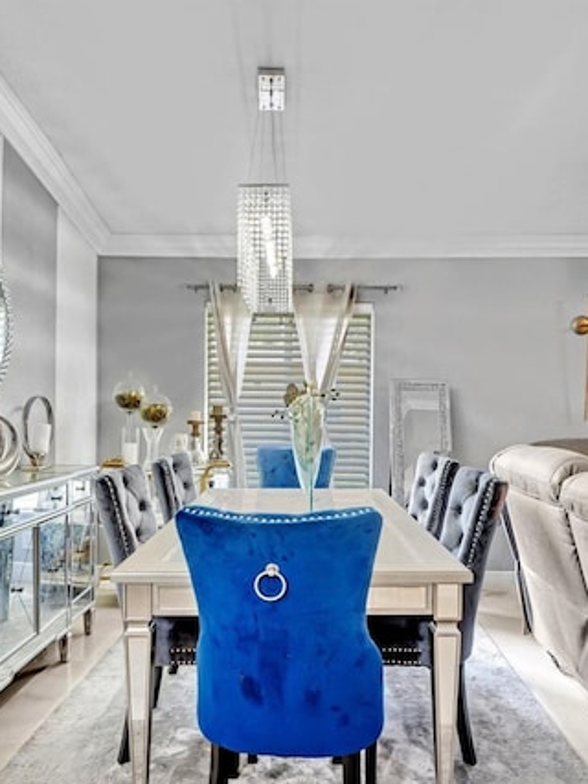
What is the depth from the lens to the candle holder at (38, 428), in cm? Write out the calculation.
Edges: (38, 394), (38, 470)
Actual span across the view ≈ 37.1 cm
Span in the image = 470 - 394 = 76 px
Focal length ≈ 660 px
Distance = focal length * actual span / span in the image = 660 * 37.1 / 76 = 322.2 cm
